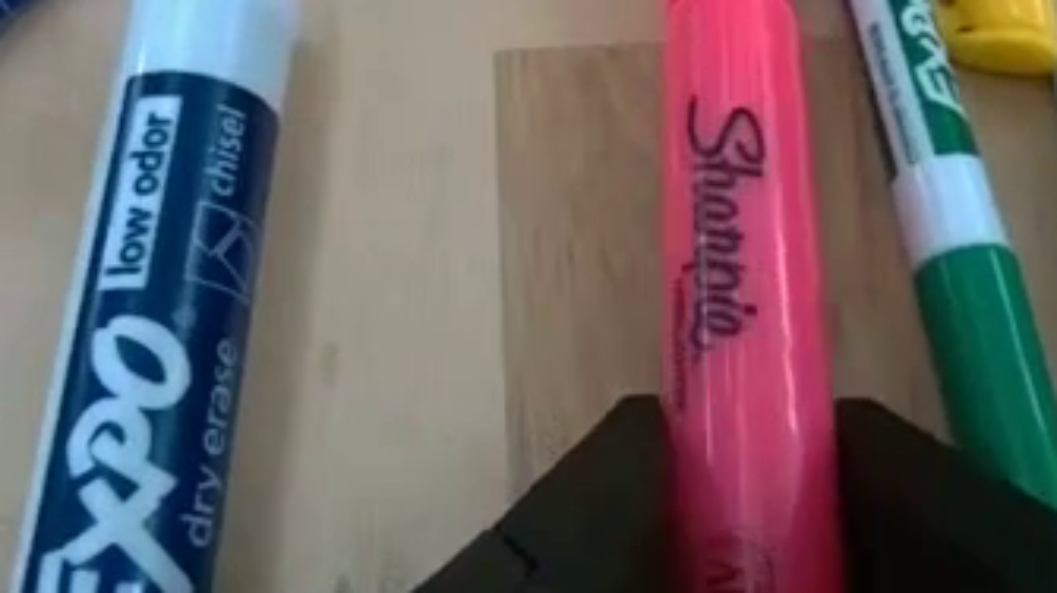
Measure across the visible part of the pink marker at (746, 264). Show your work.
Real size ≈ 1.6 cm
Edges: (668, 266), (819, 264)
Size in the image = √((819 − 668)² + (266 − 264)²) = 151 px
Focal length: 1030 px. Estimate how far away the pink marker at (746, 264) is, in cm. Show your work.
Distance from the camera = focal length × real size ÷ size in the image = 1030 × 1.6 ÷ 151 = 10.9 cm
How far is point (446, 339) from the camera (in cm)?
11.6
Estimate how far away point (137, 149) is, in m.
0.10
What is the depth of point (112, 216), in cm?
10.2
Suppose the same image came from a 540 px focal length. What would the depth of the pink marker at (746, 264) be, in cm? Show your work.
Distance from the camera = focal length × real size ÷ size in the image = 540 × 1.6 ÷ 151 = 5.7 cm
